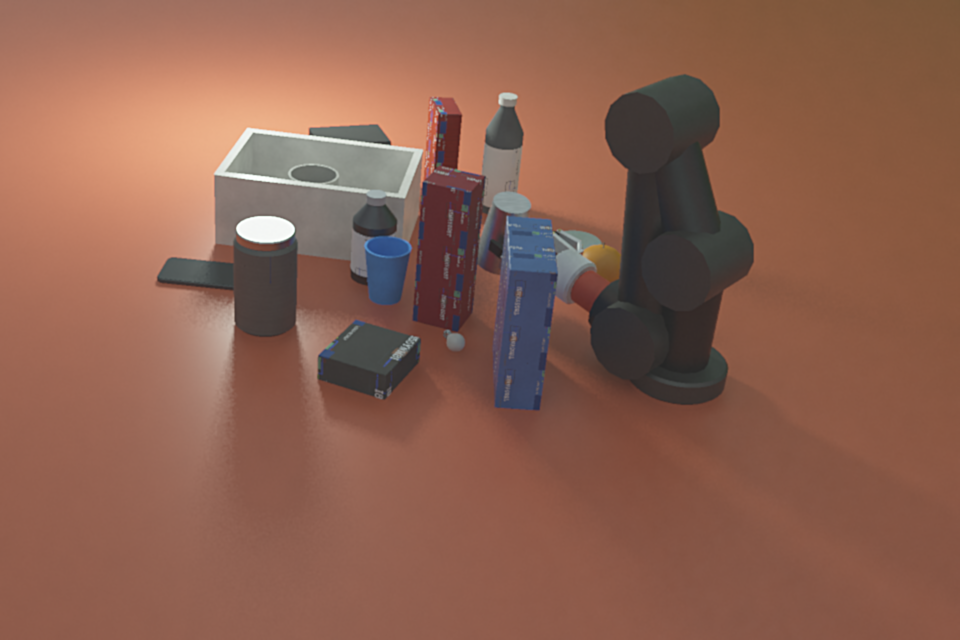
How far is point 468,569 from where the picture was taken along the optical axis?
4.579 feet

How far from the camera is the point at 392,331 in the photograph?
174.9cm

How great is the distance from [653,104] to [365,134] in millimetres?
756

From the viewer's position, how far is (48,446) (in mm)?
1520

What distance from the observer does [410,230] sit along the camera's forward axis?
208.2 cm

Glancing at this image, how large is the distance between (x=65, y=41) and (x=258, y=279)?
134.4cm

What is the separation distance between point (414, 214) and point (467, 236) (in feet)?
1.185

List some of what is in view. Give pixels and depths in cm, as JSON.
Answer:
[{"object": "phone", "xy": [197, 273], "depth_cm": 190.8}]

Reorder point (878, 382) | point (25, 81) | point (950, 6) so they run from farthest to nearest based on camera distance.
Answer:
point (950, 6) → point (25, 81) → point (878, 382)

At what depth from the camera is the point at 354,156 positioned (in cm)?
212.2

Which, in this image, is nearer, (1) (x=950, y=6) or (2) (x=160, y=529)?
(2) (x=160, y=529)

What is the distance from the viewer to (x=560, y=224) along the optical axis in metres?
2.192

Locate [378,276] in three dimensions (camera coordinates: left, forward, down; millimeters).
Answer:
(150, 1862, -64)

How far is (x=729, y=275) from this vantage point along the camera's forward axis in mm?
1654

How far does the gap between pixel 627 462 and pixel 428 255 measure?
42.7cm

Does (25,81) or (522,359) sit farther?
(25,81)

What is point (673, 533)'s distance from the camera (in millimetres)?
1482

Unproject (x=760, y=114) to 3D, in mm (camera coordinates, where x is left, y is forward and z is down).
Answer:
(-617, 2775, -452)
